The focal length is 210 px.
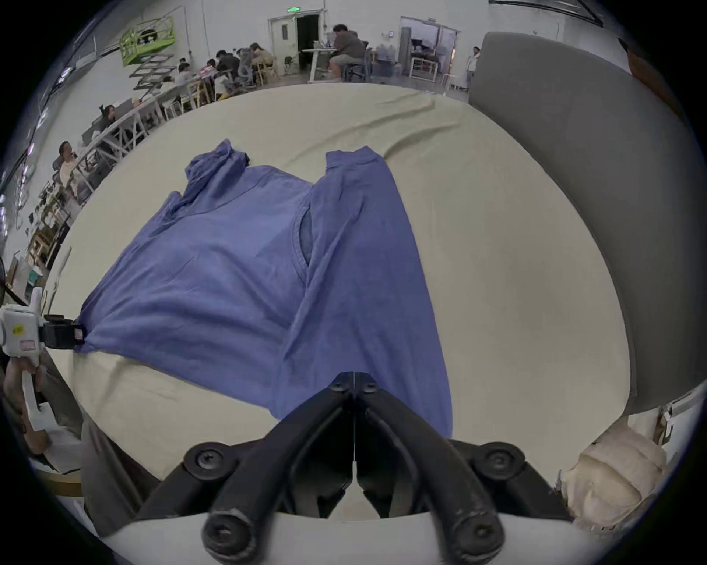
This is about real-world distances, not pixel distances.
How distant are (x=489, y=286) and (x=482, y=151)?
0.408 metres

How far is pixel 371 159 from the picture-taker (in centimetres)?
31.7

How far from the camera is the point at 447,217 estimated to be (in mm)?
260

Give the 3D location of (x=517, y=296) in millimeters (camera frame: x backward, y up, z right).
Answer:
(-210, -17, 206)

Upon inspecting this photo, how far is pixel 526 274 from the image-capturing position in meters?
0.224

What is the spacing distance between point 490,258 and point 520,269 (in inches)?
2.17

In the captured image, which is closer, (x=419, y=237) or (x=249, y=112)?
(x=419, y=237)

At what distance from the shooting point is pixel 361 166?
12.04 inches

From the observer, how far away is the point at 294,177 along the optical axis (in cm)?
29.5

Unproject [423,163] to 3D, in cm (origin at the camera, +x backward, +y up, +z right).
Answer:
(-32.4, 21.4, 12.6)

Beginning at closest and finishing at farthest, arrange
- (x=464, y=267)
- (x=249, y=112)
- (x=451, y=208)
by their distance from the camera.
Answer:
(x=464, y=267) → (x=451, y=208) → (x=249, y=112)

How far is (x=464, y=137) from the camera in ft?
1.376

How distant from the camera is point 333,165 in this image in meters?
0.304

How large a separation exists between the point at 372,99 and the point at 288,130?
39.4 cm

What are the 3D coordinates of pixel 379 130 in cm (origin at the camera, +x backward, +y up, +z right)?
(-38.5, 33.9, 5.8)

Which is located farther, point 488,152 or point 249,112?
point 249,112

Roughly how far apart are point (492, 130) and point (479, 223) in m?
0.610

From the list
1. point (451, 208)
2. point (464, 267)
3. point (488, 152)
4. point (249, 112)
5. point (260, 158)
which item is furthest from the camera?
point (249, 112)

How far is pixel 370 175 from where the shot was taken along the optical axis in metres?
0.297

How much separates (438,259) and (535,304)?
156 mm

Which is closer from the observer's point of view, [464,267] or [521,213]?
[464,267]

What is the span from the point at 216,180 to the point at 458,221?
406 millimetres

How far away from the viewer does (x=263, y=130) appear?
0.392 metres
